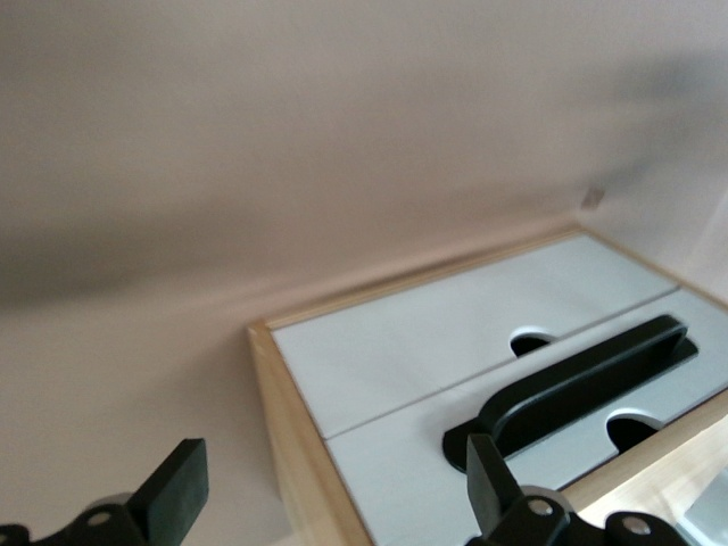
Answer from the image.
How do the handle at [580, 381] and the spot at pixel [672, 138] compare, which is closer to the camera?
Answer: handle at [580, 381]
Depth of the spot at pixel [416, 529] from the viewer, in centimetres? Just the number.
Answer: 21.5
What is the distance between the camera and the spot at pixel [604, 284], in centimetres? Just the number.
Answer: 36.9
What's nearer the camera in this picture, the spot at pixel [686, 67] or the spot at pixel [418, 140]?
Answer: spot at pixel [418, 140]
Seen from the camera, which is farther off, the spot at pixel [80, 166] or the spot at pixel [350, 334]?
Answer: spot at pixel [350, 334]
